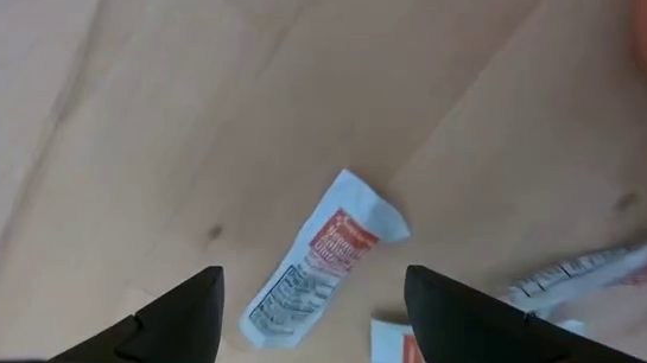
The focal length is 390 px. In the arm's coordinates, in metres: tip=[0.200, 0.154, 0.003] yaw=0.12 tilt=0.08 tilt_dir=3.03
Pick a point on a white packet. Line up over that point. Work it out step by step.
White packet: at (321, 279)
Spot straight below the gripper: (312, 254)
Offset right in the picture ≈ 0.003 m
Offset up in the picture ≈ -0.009 m
Picture right, in the arm's axes = (cos(yaw), sin(yaw)) = (cos(0.12), sin(0.12)) = (0.993, 0.120)
Picture up, in the arm's axes = (-sin(yaw), cos(yaw)) = (-0.120, 0.993)
Move = offset right × picture right + offset up × picture up = 0.003 × (0.993, 0.120) + (-0.009) × (-0.120, 0.993) = (0.004, -0.009) m
Goal = tip + move = (0.200, 0.154) + (0.004, -0.009) = (0.204, 0.145) m
Distance to move = √(0.004² + (-0.009)²) = 0.010 m
Lined up before moving (within 0.02 m)? 0.010 < 0.02, so yes
